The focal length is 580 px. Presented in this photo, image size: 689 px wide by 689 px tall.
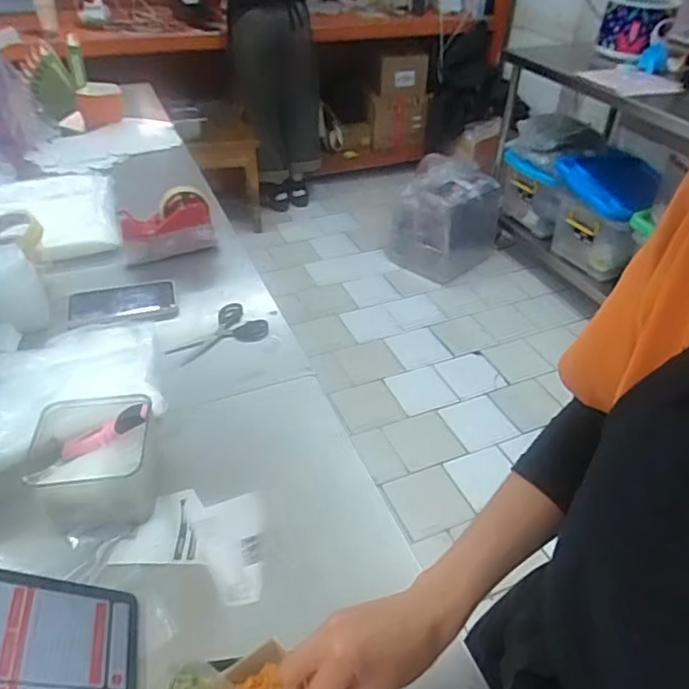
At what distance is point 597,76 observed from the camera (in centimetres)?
223.3

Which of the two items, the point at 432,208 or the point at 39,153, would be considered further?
the point at 432,208

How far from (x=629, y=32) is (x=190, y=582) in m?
2.401

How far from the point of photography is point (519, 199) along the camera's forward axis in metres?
2.537

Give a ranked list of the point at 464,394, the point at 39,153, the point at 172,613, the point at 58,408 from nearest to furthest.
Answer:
1. the point at 172,613
2. the point at 58,408
3. the point at 39,153
4. the point at 464,394

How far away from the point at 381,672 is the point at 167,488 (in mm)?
370

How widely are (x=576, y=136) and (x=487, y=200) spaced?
0.535 meters

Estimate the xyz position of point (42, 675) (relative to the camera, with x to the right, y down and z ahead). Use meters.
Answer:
(-0.232, 0.254, 0.453)

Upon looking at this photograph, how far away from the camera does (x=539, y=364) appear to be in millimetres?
2163

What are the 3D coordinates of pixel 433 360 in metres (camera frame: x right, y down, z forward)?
(0.331, 0.061, 2.177)

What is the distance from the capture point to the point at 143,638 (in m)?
0.529

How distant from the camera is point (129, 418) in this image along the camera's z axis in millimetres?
640

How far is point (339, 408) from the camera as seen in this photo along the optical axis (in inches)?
76.71

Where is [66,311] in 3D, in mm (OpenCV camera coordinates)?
(-445, -53, 938)

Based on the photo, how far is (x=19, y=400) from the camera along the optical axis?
2.437 ft

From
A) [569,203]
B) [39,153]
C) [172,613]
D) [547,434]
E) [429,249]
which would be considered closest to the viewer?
[547,434]

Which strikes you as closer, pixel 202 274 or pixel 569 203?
pixel 202 274

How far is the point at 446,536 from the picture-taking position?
154.2cm

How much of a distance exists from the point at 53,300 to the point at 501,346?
1.689 metres

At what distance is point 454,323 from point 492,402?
0.470m

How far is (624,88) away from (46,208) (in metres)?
2.025

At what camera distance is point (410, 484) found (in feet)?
5.751
